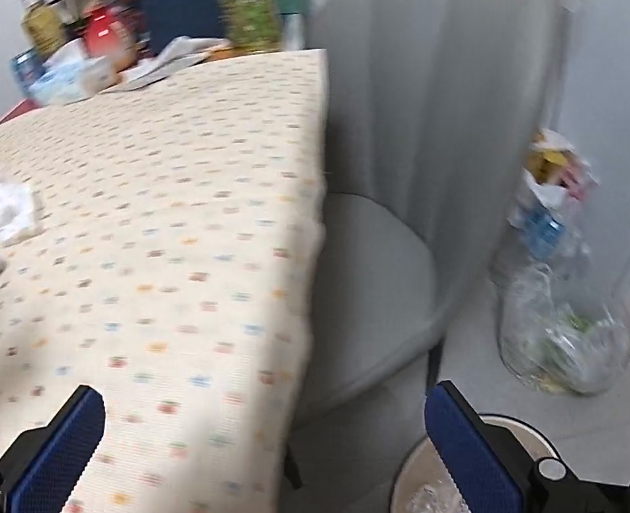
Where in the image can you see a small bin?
[402, 485]

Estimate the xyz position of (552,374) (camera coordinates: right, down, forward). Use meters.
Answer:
(0.589, 0.275, 0.844)

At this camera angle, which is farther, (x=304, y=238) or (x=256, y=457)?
(x=304, y=238)

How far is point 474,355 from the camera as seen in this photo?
0.989 m

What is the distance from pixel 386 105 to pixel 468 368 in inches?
26.70

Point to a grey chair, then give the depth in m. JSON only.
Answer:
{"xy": [422, 160], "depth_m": 0.643}

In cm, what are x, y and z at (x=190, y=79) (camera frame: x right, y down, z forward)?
(-17.2, -25.7, 52.6)

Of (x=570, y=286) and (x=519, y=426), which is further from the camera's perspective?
(x=570, y=286)

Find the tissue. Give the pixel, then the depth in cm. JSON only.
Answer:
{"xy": [12, 210], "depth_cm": 31.1}

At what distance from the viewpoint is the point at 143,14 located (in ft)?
1.955

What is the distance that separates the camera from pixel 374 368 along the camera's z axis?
0.527 m

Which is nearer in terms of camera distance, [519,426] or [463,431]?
[463,431]

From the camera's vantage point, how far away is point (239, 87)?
47.9 centimetres

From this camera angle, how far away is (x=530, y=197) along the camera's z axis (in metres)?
0.896

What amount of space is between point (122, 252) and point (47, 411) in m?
0.130

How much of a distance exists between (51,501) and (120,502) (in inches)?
4.25

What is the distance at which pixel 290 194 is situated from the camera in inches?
12.19

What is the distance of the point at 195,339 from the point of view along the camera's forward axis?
0.706 feet

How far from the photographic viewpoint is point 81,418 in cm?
8.6

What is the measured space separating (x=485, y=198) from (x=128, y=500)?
0.455 metres

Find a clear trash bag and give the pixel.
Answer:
[561, 333]
